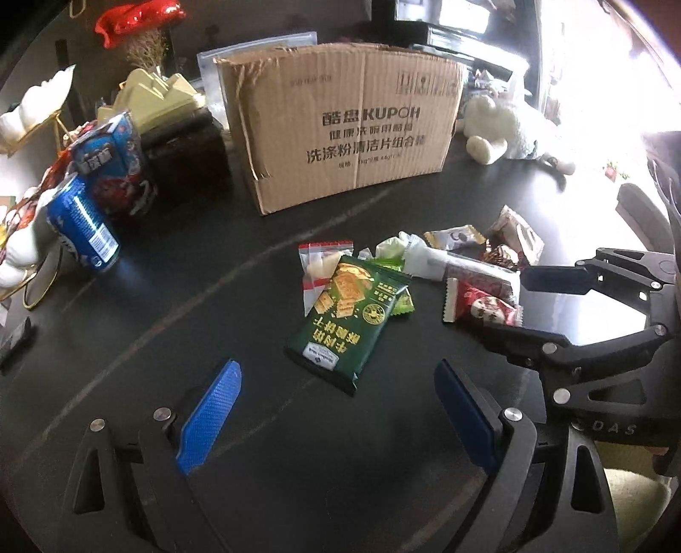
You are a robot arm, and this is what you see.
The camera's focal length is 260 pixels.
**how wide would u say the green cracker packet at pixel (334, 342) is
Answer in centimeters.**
4.5 centimeters

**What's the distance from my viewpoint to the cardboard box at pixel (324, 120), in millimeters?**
184 millimeters

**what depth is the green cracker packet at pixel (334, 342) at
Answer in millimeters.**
156 millimeters

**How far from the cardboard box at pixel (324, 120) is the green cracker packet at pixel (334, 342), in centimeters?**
17.5 centimeters

